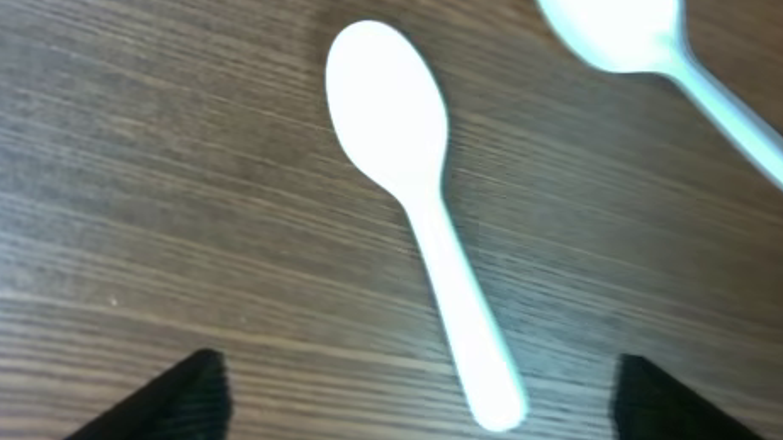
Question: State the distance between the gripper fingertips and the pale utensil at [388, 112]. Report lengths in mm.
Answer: 89

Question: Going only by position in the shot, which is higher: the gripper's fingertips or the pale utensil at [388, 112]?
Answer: the pale utensil at [388, 112]

